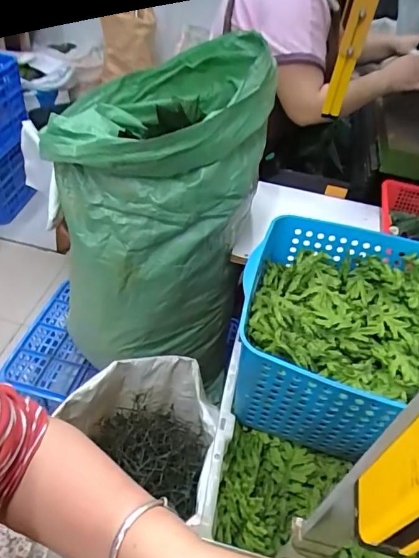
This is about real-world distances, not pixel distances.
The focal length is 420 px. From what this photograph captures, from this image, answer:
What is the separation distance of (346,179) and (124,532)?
0.888m

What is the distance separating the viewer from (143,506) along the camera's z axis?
0.921 feet

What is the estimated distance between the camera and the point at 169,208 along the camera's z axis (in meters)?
0.638

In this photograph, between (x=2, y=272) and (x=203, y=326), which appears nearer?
(x=203, y=326)

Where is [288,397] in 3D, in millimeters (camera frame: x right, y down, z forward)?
(99, 148, 524)

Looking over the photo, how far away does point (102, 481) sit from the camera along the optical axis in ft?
0.987

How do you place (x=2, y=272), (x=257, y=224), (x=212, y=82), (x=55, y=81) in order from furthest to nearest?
(x=55, y=81) > (x=2, y=272) > (x=257, y=224) > (x=212, y=82)

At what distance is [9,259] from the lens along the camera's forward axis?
1.817 meters

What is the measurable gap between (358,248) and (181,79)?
451 mm

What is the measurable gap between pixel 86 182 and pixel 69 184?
32mm

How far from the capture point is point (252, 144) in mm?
672

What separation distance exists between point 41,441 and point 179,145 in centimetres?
37.8

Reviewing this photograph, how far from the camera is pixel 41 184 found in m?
1.402

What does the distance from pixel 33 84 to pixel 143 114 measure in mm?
1621

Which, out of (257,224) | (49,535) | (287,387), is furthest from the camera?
(257,224)

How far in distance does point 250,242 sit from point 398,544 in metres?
0.680

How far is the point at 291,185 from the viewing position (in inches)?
39.72

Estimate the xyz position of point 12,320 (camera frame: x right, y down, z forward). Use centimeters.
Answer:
(-77.3, 16.2, 165.0)

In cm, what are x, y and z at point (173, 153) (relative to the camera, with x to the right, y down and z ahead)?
(-4.7, -16.5, 55.1)

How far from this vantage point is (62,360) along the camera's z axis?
3.713ft

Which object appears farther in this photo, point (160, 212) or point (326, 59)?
point (326, 59)

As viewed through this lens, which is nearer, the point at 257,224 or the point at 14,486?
the point at 14,486

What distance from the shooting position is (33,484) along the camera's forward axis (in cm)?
31.5
